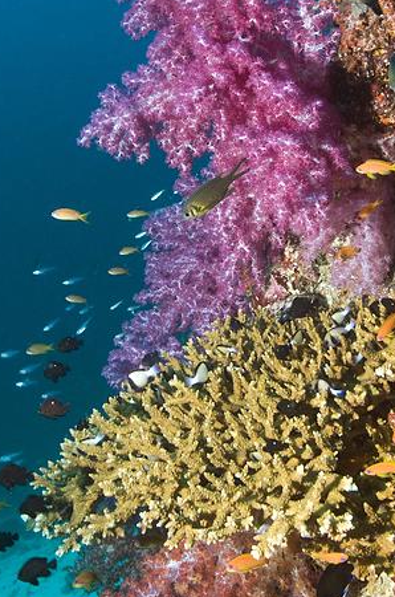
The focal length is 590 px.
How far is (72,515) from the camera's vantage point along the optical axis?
202 inches

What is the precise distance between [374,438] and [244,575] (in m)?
1.36

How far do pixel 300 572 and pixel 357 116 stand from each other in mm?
3098

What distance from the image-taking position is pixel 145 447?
14.2 feet

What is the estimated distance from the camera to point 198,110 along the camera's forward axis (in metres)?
4.06

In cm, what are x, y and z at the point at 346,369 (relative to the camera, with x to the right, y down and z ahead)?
(97, 43, 394)

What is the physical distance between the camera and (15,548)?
20.9 meters

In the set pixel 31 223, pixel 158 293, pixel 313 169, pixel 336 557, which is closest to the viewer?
pixel 336 557

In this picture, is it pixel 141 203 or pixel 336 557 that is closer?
pixel 336 557

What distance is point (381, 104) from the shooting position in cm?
407

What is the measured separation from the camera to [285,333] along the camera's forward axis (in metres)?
4.48

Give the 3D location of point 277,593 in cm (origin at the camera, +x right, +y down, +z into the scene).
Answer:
(52, 183, 420)

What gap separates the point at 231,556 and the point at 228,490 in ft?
2.85

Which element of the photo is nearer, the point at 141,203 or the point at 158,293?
the point at 158,293

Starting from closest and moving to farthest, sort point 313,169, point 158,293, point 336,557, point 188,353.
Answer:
1. point 336,557
2. point 313,169
3. point 188,353
4. point 158,293

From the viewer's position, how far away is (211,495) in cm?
389

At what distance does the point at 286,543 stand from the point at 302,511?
2.04 feet

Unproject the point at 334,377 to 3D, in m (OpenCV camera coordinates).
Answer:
(0.88, 0.48, 3.89)

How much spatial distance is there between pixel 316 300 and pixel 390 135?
1543 mm

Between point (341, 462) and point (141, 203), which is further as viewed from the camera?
point (141, 203)

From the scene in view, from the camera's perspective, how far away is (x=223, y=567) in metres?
4.52

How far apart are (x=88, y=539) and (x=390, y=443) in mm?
2378

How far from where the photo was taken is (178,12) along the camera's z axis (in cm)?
419
